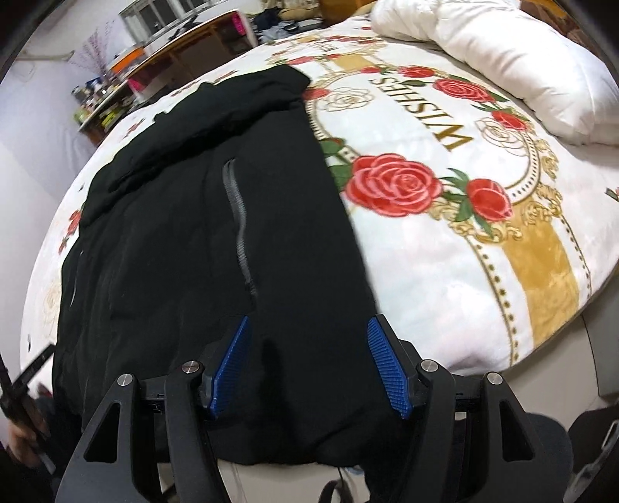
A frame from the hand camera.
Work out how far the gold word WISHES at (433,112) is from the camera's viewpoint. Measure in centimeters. 25.6 cm
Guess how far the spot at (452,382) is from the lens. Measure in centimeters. 6.0 cm
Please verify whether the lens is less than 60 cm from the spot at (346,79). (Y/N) Y
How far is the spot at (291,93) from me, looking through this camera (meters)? 0.289 m
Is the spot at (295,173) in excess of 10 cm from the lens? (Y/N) Y
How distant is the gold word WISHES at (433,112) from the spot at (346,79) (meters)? 0.218 m
